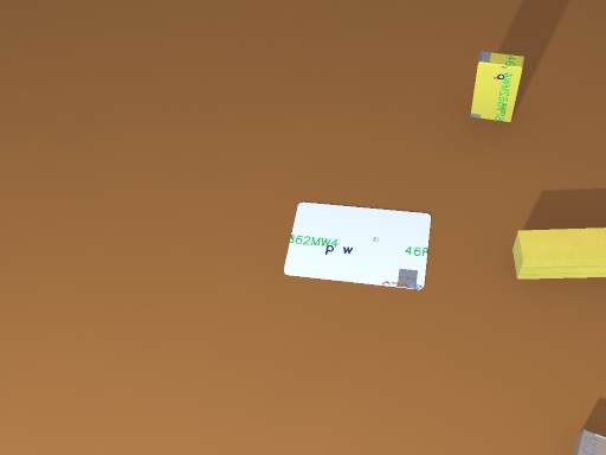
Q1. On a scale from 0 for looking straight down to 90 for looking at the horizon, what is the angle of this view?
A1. 33°

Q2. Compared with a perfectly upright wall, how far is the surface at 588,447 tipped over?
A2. 89°

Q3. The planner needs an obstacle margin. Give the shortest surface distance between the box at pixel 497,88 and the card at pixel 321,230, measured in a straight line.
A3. 8.6 cm

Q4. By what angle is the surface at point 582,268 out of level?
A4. 90°

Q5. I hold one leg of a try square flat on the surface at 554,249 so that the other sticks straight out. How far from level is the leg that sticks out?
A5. 90°

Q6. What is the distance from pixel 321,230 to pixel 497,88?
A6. 14.7 cm

